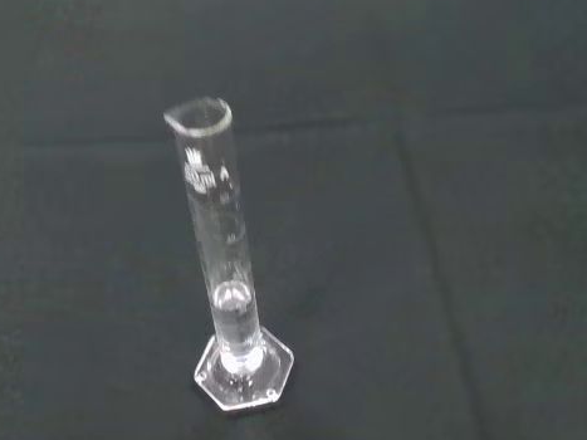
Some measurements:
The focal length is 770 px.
Distance, the point at [480, 234] to the cylinder at pixel [221, 260]? Answer in a sentence.
Answer:
It's about 23.4 centimeters.
Tell me the distance from the camera to the cylinder at pixel [221, 260]. Tell me briefly.
Answer:
About 39.4 centimeters from the camera.
Say whether the point at [490, 143] sits closer to the lens than the point at [478, 318] does. Return a boolean.
Answer:
false
